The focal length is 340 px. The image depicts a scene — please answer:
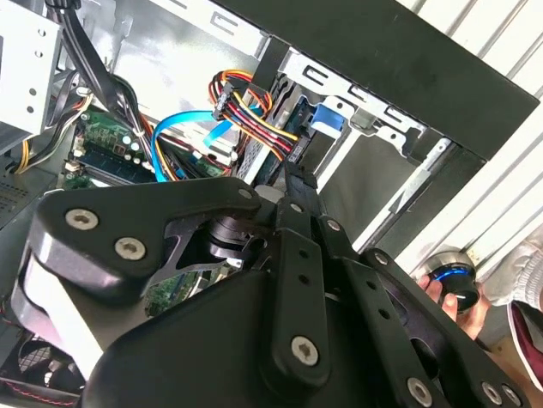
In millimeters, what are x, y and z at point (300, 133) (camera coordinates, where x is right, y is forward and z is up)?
(16, 191, 39)

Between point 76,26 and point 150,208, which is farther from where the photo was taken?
point 76,26

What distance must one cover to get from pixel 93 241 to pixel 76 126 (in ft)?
1.015

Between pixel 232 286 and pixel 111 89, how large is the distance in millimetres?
188

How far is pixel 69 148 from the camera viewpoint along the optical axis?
348 mm

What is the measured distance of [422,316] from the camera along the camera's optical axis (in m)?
0.101

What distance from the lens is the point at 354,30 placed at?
5.68 inches

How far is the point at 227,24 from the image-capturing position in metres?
0.146

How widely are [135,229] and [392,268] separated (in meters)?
0.083

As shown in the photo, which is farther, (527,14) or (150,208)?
(527,14)

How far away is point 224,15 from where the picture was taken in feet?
0.474

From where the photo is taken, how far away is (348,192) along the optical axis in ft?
1.002

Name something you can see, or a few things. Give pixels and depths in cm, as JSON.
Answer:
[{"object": "disk", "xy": [326, 116], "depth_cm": 18.4}]

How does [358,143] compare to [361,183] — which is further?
[358,143]

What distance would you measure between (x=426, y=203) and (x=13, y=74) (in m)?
0.225

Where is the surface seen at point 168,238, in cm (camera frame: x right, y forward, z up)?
(-2.9, 9.5, -1.0)

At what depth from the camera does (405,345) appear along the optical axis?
77mm

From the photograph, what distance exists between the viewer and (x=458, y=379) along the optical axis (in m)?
0.083
